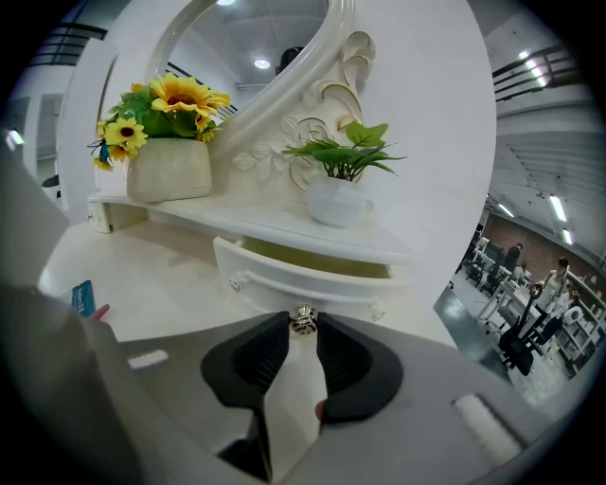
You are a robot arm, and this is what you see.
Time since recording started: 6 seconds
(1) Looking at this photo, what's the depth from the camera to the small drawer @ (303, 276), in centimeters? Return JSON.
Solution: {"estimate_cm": 10.1}
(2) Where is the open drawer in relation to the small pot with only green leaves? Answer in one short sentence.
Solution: The open drawer is below the small pot with green leaves.
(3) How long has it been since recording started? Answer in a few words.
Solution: 6 seconds
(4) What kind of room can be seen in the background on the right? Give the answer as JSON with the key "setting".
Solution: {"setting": "open office or workshop"}
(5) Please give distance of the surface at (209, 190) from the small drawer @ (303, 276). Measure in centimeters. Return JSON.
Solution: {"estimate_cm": 18.8}
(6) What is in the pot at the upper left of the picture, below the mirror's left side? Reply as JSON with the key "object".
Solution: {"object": "yellow flowers"}
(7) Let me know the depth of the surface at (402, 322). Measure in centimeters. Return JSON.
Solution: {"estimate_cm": 15.7}
